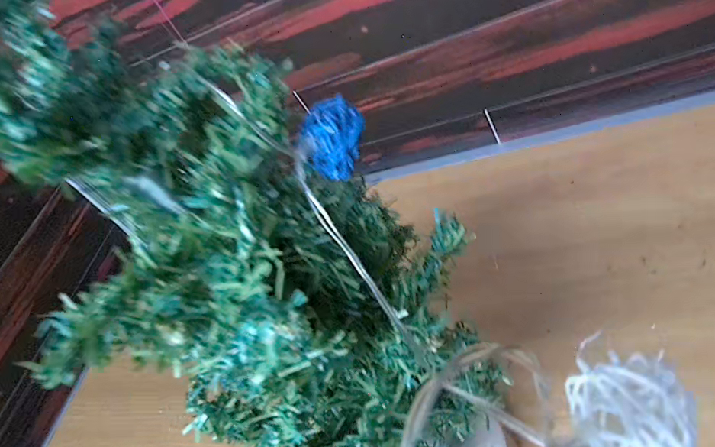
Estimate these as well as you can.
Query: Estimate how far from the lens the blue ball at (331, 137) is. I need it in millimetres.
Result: 203 millimetres
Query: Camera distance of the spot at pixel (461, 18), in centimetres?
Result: 55.4 centimetres
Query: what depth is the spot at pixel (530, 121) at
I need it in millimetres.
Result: 633 millimetres
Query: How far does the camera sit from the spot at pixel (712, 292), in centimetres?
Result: 42.2 centimetres
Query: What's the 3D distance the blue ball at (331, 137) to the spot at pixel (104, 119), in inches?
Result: 3.2 inches
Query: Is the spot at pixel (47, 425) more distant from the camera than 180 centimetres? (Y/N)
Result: N
